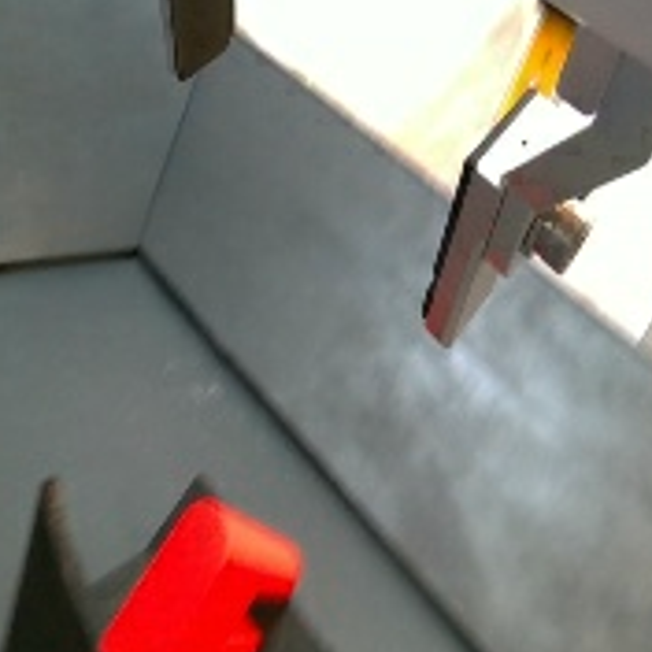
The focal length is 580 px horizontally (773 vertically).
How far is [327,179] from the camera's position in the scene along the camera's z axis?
50.5 centimetres

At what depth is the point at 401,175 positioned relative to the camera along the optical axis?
1.651 feet

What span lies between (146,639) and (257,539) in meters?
0.051

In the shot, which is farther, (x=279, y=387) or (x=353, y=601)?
(x=279, y=387)

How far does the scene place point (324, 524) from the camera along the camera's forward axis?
39.0cm

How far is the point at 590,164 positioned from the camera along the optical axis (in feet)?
0.303

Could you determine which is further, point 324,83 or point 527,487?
point 324,83

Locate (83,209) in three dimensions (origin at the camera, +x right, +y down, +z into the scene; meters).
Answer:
(-0.195, -0.070, 0.449)

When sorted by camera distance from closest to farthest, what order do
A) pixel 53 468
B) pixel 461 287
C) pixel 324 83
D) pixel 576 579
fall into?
pixel 461 287
pixel 53 468
pixel 576 579
pixel 324 83

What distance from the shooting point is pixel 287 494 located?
0.391 meters

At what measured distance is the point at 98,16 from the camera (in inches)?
18.44

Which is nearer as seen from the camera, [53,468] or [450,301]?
[450,301]

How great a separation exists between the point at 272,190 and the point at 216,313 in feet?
0.325

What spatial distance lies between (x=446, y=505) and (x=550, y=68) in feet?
0.952

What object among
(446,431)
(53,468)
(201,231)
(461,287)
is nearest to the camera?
(461,287)

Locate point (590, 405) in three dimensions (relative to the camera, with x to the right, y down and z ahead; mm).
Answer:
(182, 41, 420)

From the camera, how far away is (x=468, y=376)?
432 mm

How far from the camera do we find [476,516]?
0.396m

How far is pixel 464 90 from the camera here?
59.9 cm

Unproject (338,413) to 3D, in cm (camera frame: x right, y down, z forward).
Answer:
(0.9, 4.7, 42.8)

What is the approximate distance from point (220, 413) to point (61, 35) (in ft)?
0.859

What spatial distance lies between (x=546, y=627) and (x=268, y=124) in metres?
0.372

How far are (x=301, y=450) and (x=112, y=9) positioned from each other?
1.075 feet
